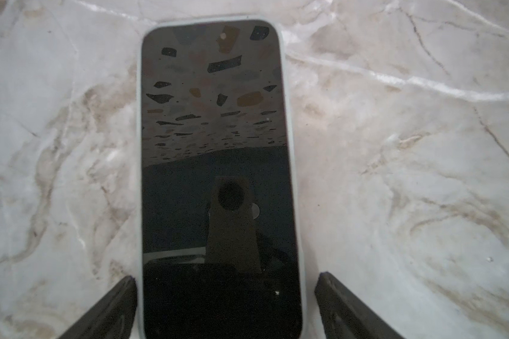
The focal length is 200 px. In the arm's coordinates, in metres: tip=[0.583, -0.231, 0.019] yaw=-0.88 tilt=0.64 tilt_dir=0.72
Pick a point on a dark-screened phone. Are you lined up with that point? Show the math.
Dark-screened phone: at (215, 139)
Where the gripper would land if lowered vertically: (224, 290)
Error right in the image ≈ -0.004 m
Error up in the image ≈ 0.067 m
Image right, in the arm's axes = (cos(yaw), sin(yaw)) = (cos(-0.88), sin(-0.88)) = (0.637, -0.771)
Image up, in the arm's axes = (-sin(yaw), cos(yaw)) = (0.771, 0.637)
Move = error right × image right + error up × image up = -0.004 × (0.637, -0.771) + 0.067 × (0.771, 0.637) = (0.049, 0.046) m
Goal = tip + move = (0.583, -0.231) + (0.049, 0.046) = (0.632, -0.185) m
Length of the move = √(0.049² + 0.046²) = 0.067 m
Lined up (within 0.02 m)? 0.067 ≥ 0.02, so no
